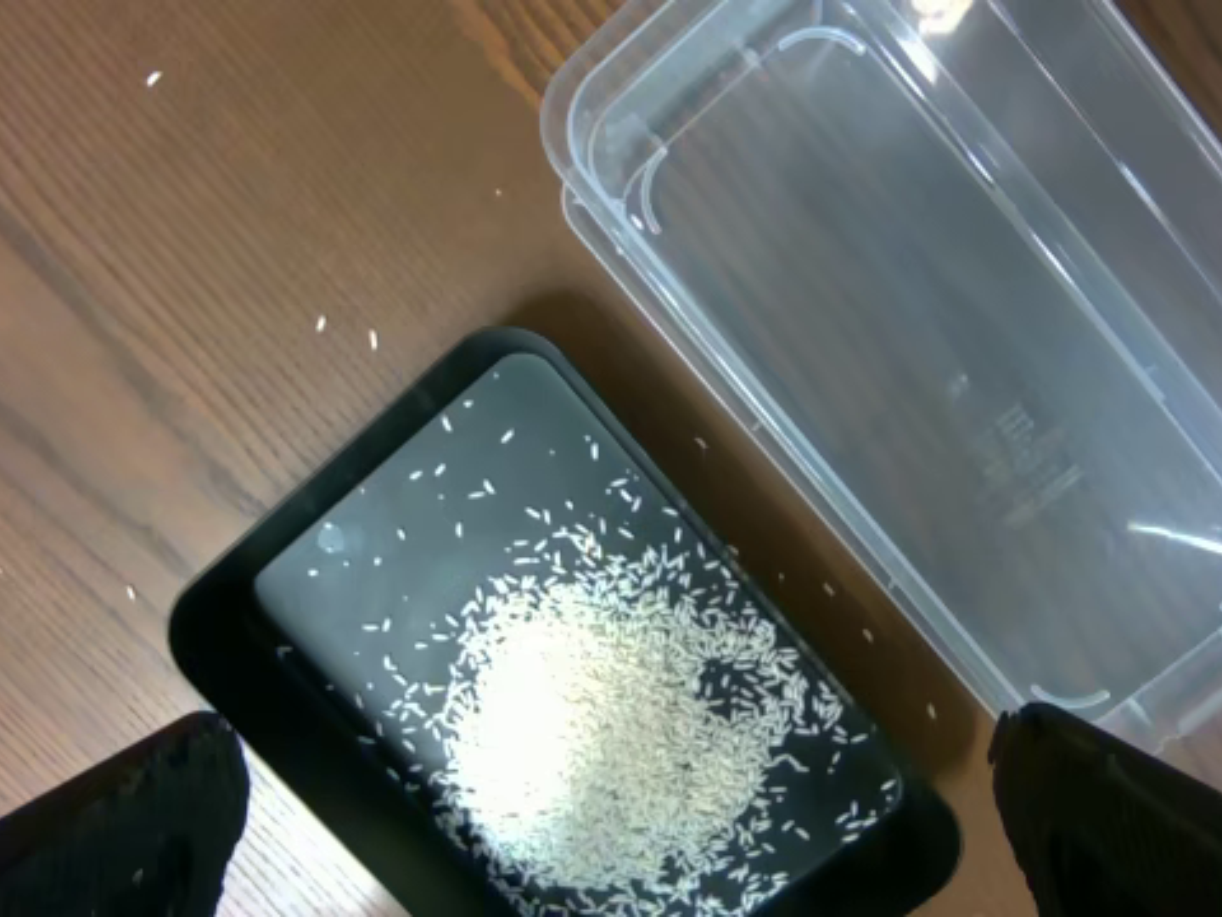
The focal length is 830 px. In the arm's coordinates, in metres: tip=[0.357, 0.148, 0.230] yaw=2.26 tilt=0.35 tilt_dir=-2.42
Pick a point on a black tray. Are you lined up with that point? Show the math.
Black tray: at (268, 663)
Going straight down, the gripper lands at: (613, 478)
Error right in the picture ≈ -0.144 m
Error up in the picture ≈ -0.080 m
Picture right, in the arm's axes = (cos(yaw), sin(yaw)) = (cos(2.26), sin(2.26)) = (-0.636, 0.772)
Picture up, in the arm's axes = (-sin(yaw), cos(yaw)) = (-0.772, -0.636)
Move = error right * picture right + error up * picture up = -0.144 * (-0.636, 0.772) + (-0.080) * (-0.772, -0.636) = (0.153, -0.060) m
New position = tip + move = (0.357, 0.148) + (0.153, -0.060) = (0.510, 0.088) m
Length of the move = sqrt(0.153^2 + (-0.060)^2) = 0.164 m
Lined up (within 0.02 m)? 0.164 >= 0.02, so no
